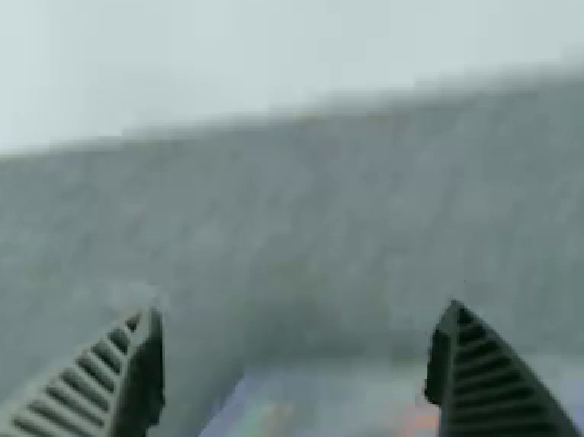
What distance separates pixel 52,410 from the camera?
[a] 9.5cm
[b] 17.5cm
a

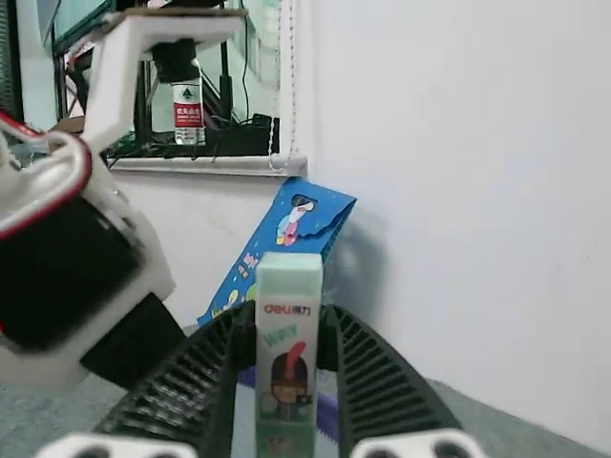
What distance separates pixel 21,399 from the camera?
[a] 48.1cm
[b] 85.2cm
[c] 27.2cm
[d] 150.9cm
a

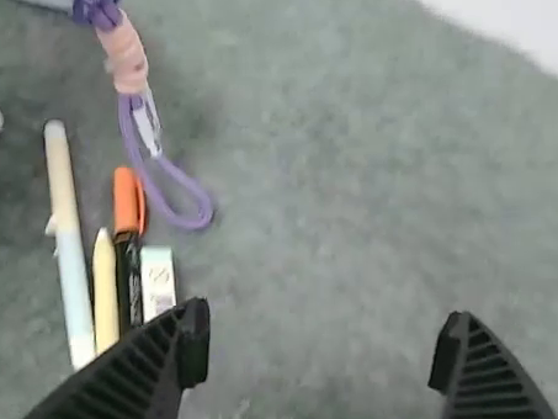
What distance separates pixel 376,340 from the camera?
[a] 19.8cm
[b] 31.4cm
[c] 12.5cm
b

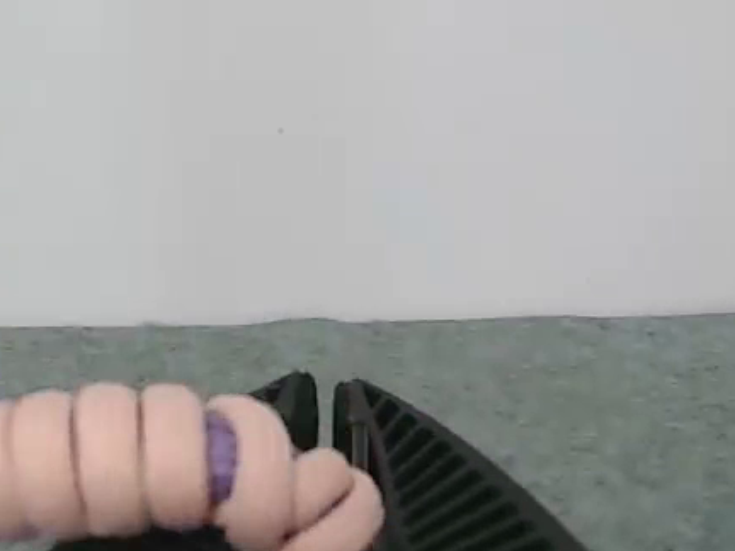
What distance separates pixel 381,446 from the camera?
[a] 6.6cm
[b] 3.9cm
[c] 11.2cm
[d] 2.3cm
c

